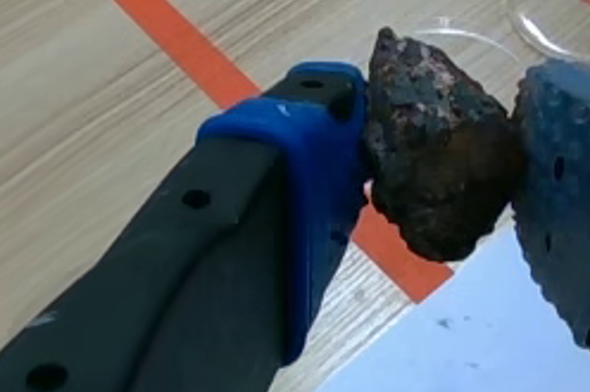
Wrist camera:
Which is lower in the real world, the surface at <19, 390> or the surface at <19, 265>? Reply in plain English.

Of the surface at <19, 390> and the surface at <19, 265>, the surface at <19, 265> is lower.

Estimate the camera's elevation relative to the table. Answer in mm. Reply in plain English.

The camera is 323 mm above the table.

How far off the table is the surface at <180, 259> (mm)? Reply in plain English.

Measured up from the table, the surface at <180, 259> is at 244 mm.

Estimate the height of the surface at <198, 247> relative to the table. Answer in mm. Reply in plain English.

Measured up from the table, the surface at <198, 247> is at 243 mm.

